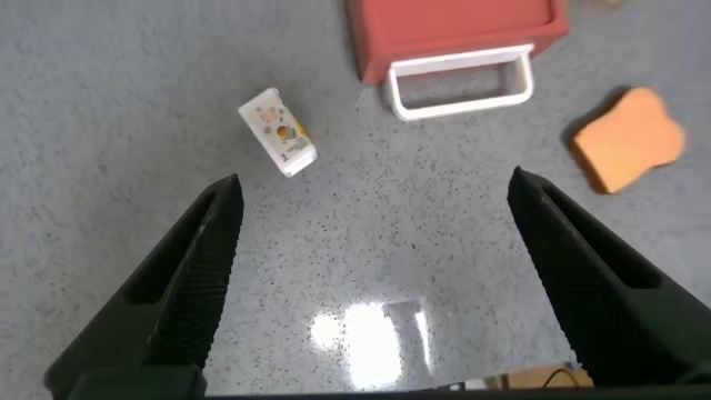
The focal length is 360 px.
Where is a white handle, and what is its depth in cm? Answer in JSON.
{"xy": [494, 56], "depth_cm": 36.3}
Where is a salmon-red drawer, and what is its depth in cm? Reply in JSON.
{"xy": [406, 29], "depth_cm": 32.9}
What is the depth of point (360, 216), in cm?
39.2
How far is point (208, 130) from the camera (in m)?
0.38
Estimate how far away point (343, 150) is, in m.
0.39
